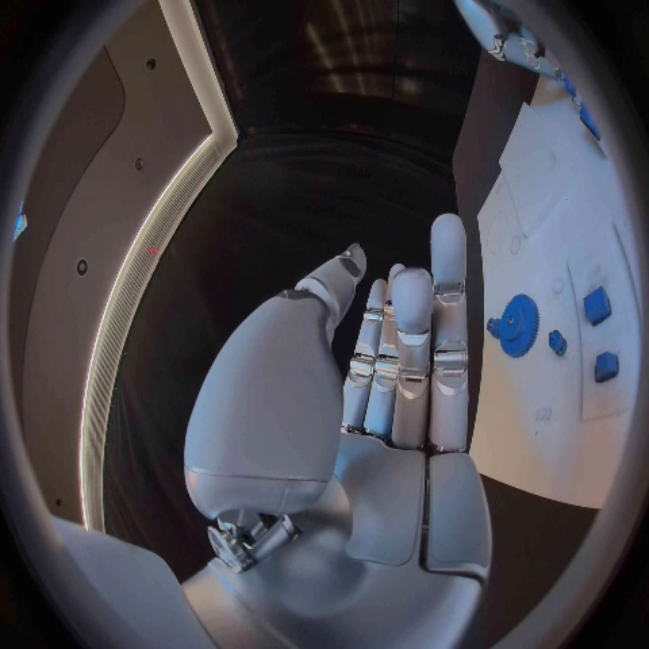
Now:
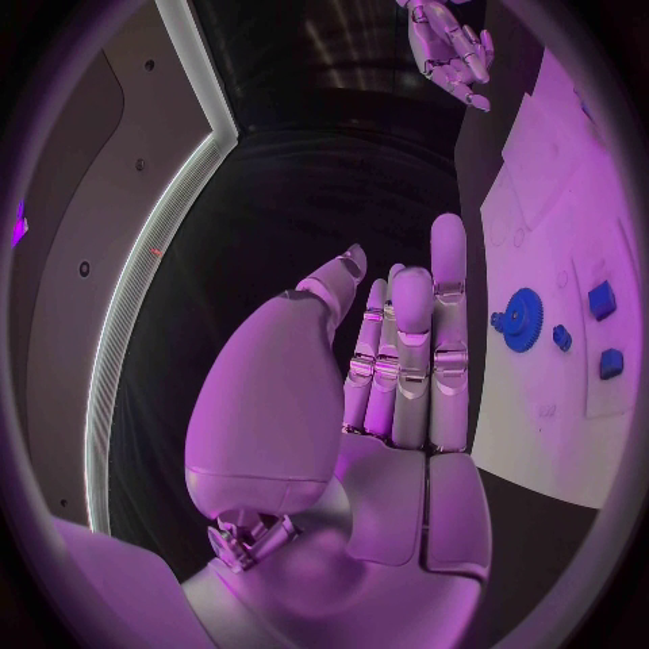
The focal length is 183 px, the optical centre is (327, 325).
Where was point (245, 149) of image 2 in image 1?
[244, 151]
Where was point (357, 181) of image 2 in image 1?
[356, 186]
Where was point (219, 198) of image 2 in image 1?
[218, 199]
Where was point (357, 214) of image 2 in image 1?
[356, 218]
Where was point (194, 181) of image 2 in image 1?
[193, 182]
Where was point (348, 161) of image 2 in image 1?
[347, 166]
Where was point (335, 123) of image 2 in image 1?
[335, 127]
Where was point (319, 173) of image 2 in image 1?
[318, 177]
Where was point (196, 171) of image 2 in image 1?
[196, 171]
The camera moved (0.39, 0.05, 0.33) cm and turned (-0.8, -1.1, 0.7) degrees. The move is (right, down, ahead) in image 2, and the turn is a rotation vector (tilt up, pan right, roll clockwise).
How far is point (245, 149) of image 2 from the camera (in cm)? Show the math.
Same point in image 1: (244, 151)
Lens distortion: too large to triangulate
Depth by eye ≈ 116.8 cm
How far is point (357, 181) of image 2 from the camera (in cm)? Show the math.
Same point in image 1: (356, 186)
Lens distortion: too large to triangulate
Depth by eye ≈ 84.3 cm
